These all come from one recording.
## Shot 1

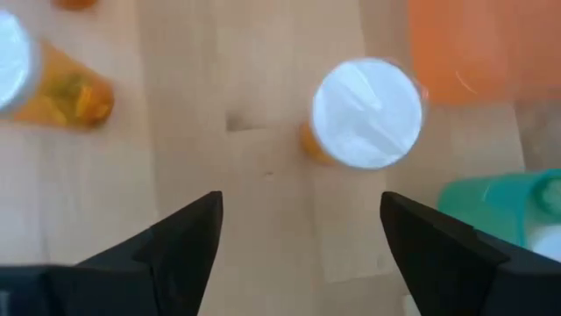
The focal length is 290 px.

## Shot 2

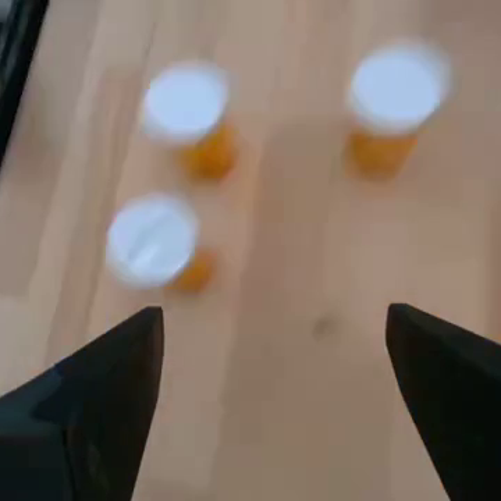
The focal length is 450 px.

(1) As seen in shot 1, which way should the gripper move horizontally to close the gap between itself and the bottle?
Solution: left
